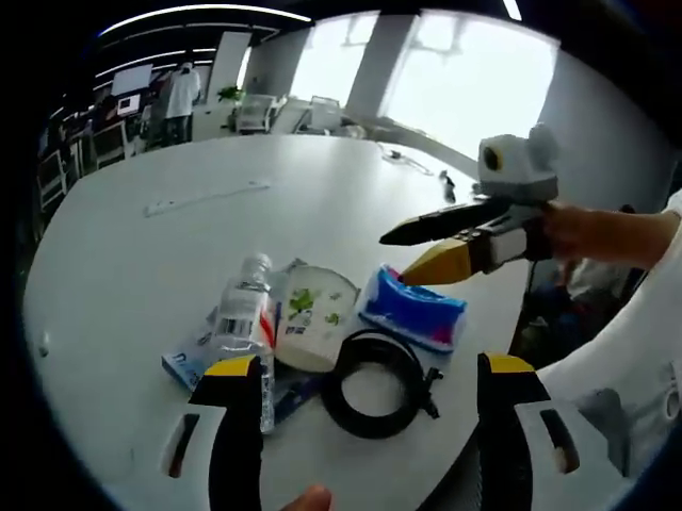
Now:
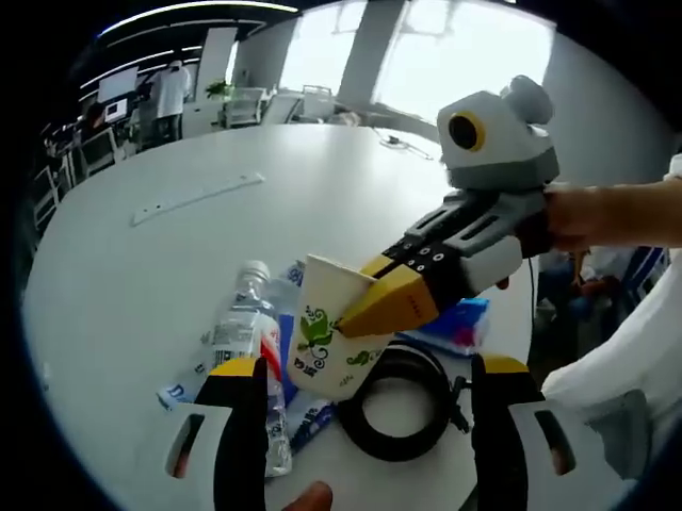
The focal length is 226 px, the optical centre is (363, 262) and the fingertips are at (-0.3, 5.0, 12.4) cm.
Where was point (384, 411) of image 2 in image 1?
[361, 392]
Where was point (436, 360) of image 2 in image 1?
[412, 352]
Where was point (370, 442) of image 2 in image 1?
[348, 420]
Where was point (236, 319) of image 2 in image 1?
[241, 296]
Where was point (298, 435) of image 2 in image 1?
[283, 404]
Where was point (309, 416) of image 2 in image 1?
[294, 388]
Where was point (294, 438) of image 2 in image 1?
[279, 405]
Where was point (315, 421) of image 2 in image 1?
[299, 393]
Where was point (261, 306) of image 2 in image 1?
[263, 287]
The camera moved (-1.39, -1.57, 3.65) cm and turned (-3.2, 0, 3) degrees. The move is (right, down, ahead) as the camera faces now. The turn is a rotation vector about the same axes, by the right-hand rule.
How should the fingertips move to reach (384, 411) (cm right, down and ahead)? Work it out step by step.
Match in image 1: (361, 392)
Lens distortion: too large to triangulate
Depth by eye ≈ 17.0 cm
Right of the camera ≈ 1.9 cm
Down from the camera ≈ 13.3 cm
From the fingertips = (right, down, depth) - fingertips = (1.9, 13.3, 17.0) - (-0.3, 5.0, 12.4) = (2.2, 8.3, 4.6) cm
Would closing now pinch that exact spot? no
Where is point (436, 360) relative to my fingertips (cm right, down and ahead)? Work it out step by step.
Match in image 1: (412, 352)
Lens distortion: too large to triangulate
Depth by eye ≈ 20.3 cm
Right of the camera ≈ 7.3 cm
Down from the camera ≈ 9.8 cm
From the fingertips = (right, down, depth) - fingertips = (7.3, 9.8, 20.3) - (-0.3, 5.0, 12.4) = (7.6, 4.8, 7.9) cm
Would closing now pinch that exact spot? no
